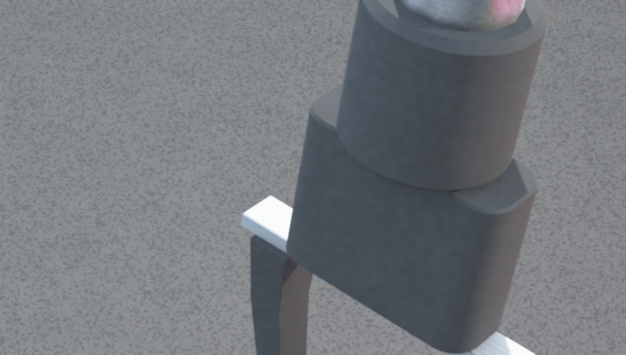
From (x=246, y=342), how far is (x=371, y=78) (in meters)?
1.69

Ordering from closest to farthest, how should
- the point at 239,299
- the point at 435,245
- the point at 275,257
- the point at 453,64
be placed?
the point at 453,64
the point at 435,245
the point at 275,257
the point at 239,299

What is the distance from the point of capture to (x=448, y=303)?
56.9cm

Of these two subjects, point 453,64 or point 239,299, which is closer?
point 453,64

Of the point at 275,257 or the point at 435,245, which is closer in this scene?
the point at 435,245

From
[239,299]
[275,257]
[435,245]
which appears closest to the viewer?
[435,245]

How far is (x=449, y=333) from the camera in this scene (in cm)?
57.5

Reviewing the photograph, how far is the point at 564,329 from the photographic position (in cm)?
223.8

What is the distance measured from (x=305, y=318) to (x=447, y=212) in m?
0.11

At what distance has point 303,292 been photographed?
64.1 cm

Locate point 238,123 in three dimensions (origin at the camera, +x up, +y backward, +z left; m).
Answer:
(0.077, -2.547, 0.106)

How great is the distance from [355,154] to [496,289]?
65 millimetres

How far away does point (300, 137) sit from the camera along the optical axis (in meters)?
2.52

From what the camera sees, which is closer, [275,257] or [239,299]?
[275,257]

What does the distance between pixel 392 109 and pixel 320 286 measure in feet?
5.78

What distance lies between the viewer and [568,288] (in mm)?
2297

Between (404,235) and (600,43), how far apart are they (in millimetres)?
2198

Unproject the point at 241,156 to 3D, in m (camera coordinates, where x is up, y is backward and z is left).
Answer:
(0.029, -2.490, 0.099)

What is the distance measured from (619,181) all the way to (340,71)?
45.1 cm

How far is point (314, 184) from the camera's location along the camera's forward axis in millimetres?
585

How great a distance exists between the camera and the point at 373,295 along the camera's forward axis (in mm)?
589

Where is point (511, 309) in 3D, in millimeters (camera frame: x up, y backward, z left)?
(-166, -2264, -249)

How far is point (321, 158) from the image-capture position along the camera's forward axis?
0.58 meters
